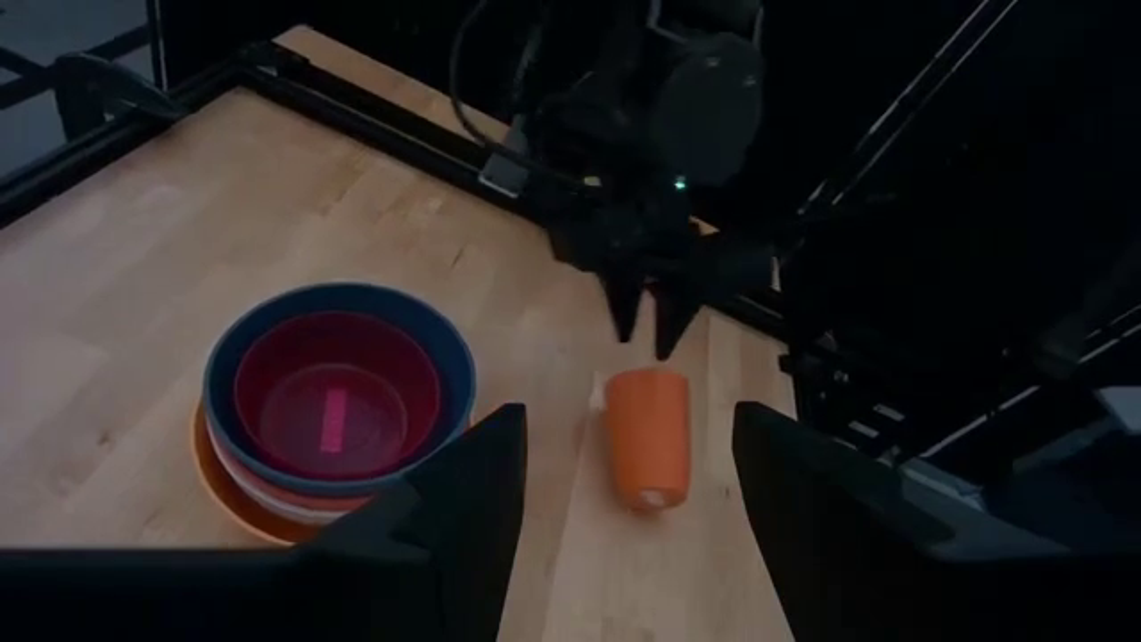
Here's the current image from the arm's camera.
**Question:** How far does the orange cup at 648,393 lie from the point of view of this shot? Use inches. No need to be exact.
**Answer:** 19 in

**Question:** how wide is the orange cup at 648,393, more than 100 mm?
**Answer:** no

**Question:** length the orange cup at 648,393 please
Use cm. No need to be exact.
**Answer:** 11 cm

